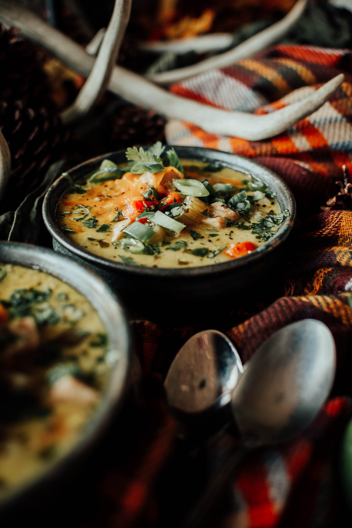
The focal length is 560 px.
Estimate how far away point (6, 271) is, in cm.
26.4
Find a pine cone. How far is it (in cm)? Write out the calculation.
Pixel: (136, 128)
Edges: (111, 131), (165, 123)
Span in pixels = sqrt((165 - 111)^2 + (131 - 123)^2) = 55 px
Actual span: about 4.3 cm
Distance = focal length * actual span / span in pixels = 560 * 4.3 / 55 = 43.8 cm
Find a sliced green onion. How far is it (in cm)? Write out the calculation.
Pixel: (106, 172)
Edges: (89, 179), (123, 169)
Span in pixels = sqrt((123 - 89)^2 + (179 - 169)^2) = 35 px
Actual span: about 2.3 cm
Distance = focal length * actual span / span in pixels = 560 * 2.3 / 35 = 36.8 cm
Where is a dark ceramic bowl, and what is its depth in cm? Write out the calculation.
Pixel: (184, 280)
Edges: (55, 250), (277, 252)
Span in pixels = sqrt((277 - 55)^2 + (252 - 250)^2) = 222 px
Actual span: about 11.1 cm
Distance = focal length * actual span / span in pixels = 560 * 11.1 / 222 = 28.0 cm
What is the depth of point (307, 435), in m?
0.23
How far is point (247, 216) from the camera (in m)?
0.33
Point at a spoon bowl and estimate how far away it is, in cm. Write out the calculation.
Pixel: (285, 382)
Edges: (250, 437), (322, 323)
Span in pixels = sqrt((322 - 250)^2 + (437 - 323)^2) = 135 px
Actual span: about 5.9 cm
Distance = focal length * actual span / span in pixels = 560 * 5.9 / 135 = 24.5 cm
